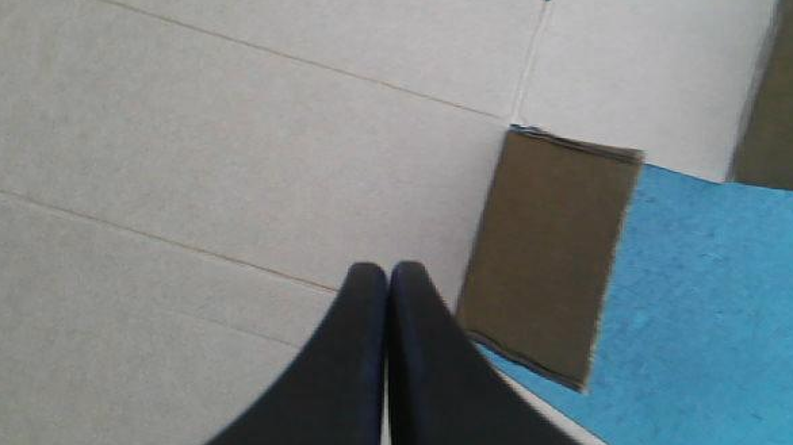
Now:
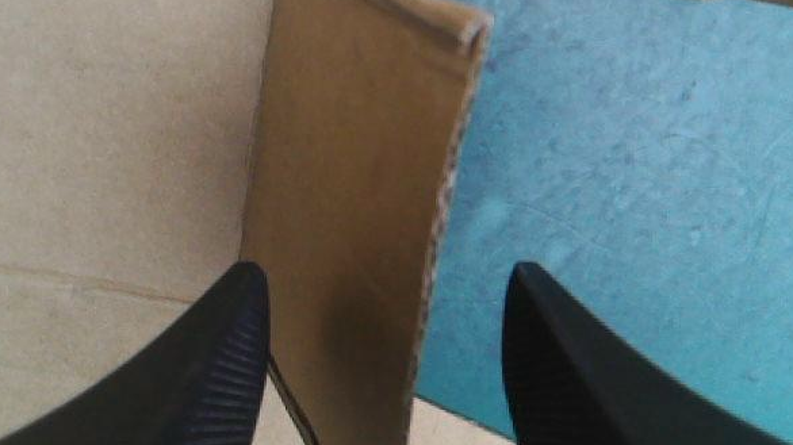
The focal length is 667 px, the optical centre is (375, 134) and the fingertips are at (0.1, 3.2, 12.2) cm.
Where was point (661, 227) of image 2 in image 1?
[699, 309]
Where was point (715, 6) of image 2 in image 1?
[726, 187]
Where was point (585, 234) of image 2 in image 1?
[656, 309]
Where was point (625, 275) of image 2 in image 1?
[679, 338]
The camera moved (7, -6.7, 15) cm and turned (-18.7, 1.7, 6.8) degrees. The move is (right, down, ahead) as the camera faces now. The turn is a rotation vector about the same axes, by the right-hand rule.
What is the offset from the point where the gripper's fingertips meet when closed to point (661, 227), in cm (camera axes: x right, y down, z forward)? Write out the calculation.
Same point in image 1: (699, 309)
Lens distortion: small
With the camera's turn undone = (699, 309) rotated by (18.7, -1.7, -6.8) degrees = (673, 50)
Disparity in y = 50 - 227 = -177 px
Pixels from centre = 50 - 134 = -84 px
Depth = (focal length * move down - pixels from centre * move ahead) / disparity = (667 * (-6.7) - (-84) * 15) / (-177) = (-4468.9 - (-1260)) / (-177) = -3208.9 / (-177) = 18.1 cm
Right of the camera = (x - centre x) * depth / focal length = (661 - 375) * 18.1 / 667 = 7.8 cm
Down from the camera = (y - centre y) * depth / focal length = (227 - 134) * 18.1 / 667 = 2.5 cm
Offset = (right, down, depth) - fingertips = (7.8, 2.5, 18.1) - (0.1, 3.2, 12.2) = (7.7, -0.7, 5.9) cm
If I closed now, would that point be between the fingertips? no
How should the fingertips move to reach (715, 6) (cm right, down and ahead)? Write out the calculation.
Same point in image 1: (726, 187)
Lens distortion: small
With the camera's turn undone = (726, 187) rotated by (18.7, -1.7, -6.8) degrees = (705, -76)
Disparity in y = -76 - 6 = -82 px
Pixels from centre = -76 - 134 = -210 px
Depth = (focal length * move down - pixels from centre * move ahead) / disparity = (667 * (-6.7) - (-210) * 15) / (-82) = (-4468.9 - (-3150)) / (-82) = -1318.9 / (-82) = 16.1 cm
Right of the camera = (x - centre x) * depth / focal length = (715 - 375) * 16.1 / 667 = 8.2 cm
Down from the camera = (y - centre y) * depth / focal length = (6 - 134) * 16.1 / 667 = -3.1 cm
Offset = (right, down, depth) - fingertips = (8.2, -3.1, 16.1) - (0.1, 3.2, 12.2) = (8.1, -6.3, 3.9) cm
If I closed now, would that point be between the fingertips? no
